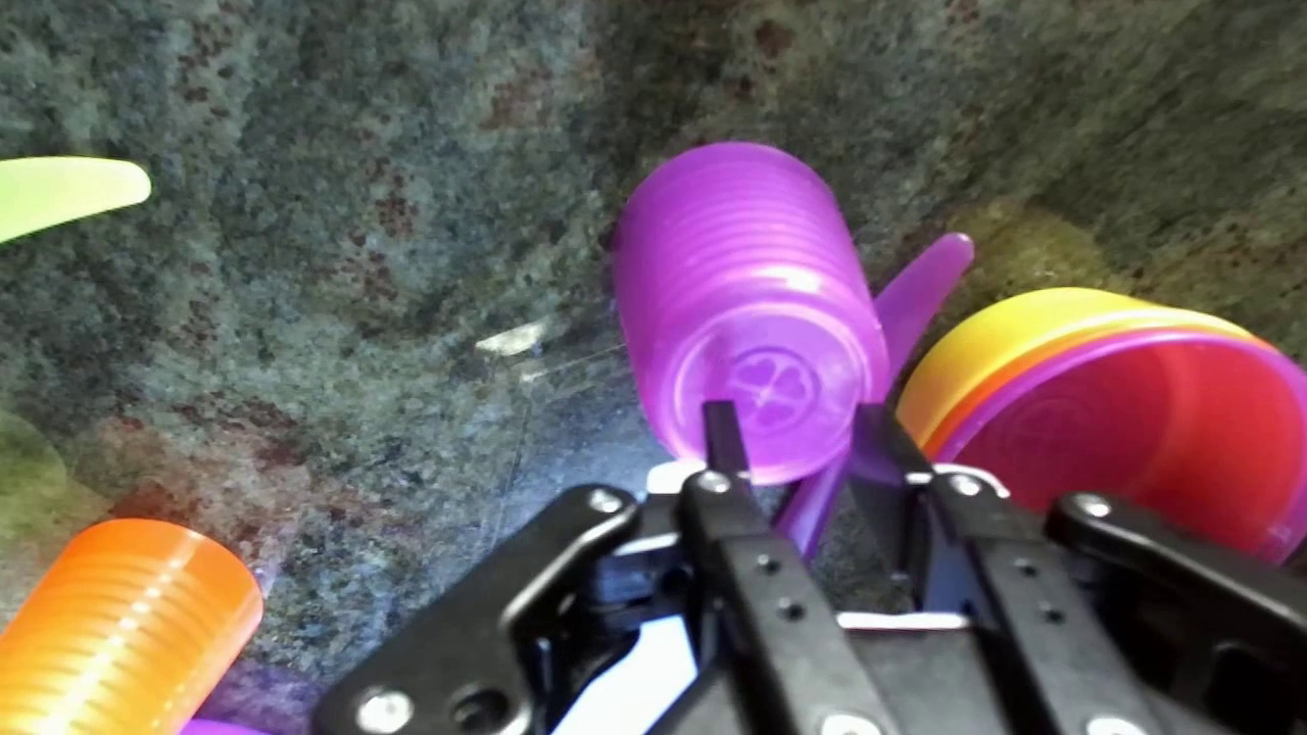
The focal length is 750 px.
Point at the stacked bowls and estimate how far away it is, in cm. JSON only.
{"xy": [1113, 420], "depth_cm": 25.7}
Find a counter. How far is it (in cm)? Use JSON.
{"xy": [389, 306], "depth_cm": 24.7}
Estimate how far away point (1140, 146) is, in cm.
22.8
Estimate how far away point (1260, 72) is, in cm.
21.9
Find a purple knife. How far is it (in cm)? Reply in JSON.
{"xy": [917, 295], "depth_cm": 25.0}
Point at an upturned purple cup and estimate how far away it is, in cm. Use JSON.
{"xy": [738, 230], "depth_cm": 17.3}
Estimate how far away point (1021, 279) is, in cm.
24.9
